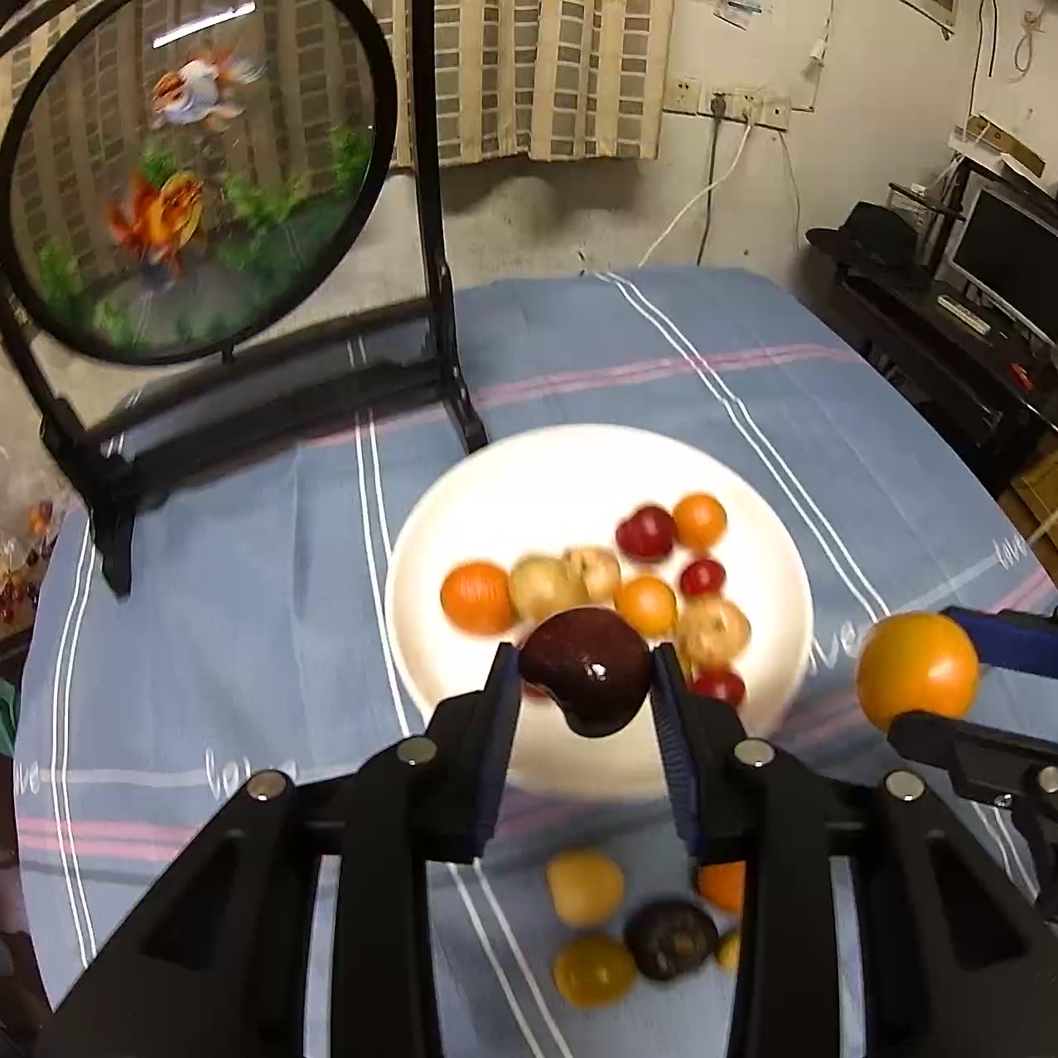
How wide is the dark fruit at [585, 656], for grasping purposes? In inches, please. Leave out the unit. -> 1.2
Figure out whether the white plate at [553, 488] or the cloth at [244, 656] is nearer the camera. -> cloth
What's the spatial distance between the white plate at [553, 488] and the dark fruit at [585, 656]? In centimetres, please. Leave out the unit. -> 25.4
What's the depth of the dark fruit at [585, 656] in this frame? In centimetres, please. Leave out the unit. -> 11.0
